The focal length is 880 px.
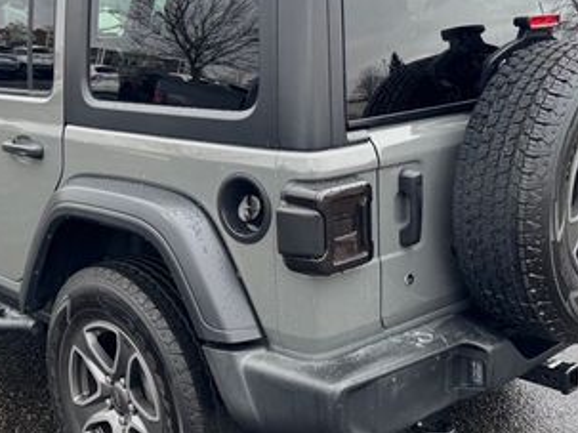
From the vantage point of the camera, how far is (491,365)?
259 cm

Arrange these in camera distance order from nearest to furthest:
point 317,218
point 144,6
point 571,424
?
point 317,218
point 144,6
point 571,424

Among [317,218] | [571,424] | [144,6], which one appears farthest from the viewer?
[571,424]

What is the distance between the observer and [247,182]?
2.36m

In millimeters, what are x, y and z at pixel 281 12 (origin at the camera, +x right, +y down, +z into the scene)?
(-20, -531, 2273)

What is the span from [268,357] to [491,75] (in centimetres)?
109

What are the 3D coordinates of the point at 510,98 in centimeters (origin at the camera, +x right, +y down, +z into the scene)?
(60, -33, 249)

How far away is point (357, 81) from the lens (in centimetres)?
239

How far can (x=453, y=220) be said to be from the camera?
257 cm

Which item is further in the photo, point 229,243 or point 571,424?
point 571,424

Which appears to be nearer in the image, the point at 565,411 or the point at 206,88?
the point at 206,88

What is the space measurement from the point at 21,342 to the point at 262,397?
2.16 m

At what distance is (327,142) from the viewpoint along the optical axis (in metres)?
2.28

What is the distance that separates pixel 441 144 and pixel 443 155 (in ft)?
0.11

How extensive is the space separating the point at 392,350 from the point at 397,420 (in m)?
0.19

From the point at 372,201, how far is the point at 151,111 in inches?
28.1

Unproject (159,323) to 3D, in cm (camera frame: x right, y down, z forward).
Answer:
(-38, 31, 253)

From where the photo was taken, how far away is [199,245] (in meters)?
2.42

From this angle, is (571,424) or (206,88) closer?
(206,88)

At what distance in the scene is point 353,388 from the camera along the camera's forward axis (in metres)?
2.31

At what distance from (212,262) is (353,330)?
0.42 m

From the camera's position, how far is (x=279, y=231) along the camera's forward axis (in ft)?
7.43

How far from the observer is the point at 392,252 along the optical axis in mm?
2479
